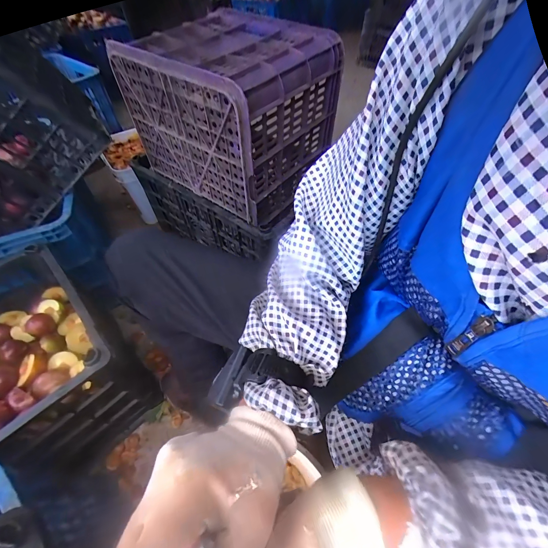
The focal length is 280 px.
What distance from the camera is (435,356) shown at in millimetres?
270

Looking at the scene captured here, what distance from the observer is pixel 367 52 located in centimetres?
193.8

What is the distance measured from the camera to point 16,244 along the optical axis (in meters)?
0.55

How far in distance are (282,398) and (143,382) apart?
18.88 inches

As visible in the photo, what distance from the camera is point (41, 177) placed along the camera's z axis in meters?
0.59

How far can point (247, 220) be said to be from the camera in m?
0.61

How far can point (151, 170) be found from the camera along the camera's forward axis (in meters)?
0.73

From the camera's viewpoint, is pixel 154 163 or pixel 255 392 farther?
pixel 154 163

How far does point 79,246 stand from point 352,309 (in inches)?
24.57

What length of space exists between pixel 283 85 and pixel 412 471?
1.776 ft

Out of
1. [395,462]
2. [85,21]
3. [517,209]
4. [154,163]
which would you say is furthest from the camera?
[85,21]

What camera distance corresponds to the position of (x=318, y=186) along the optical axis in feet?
1.04

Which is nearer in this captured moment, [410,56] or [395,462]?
[410,56]

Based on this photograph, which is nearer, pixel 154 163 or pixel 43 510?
pixel 43 510

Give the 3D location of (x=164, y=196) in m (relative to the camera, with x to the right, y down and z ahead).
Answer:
(-0.301, -0.212, 0.770)

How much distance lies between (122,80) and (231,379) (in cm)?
58.6

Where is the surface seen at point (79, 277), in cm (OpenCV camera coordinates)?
(-44.6, 0.8, 64.2)

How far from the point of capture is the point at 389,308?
29.9 cm

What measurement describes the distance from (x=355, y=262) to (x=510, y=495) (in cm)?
19.7

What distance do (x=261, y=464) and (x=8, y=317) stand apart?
2.143 feet

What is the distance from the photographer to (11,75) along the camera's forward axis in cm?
45.8

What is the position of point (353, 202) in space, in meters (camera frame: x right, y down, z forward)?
(0.069, -0.062, 0.240)

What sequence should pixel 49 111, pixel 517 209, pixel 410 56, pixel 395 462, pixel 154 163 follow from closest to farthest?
1. pixel 517 209
2. pixel 410 56
3. pixel 395 462
4. pixel 49 111
5. pixel 154 163
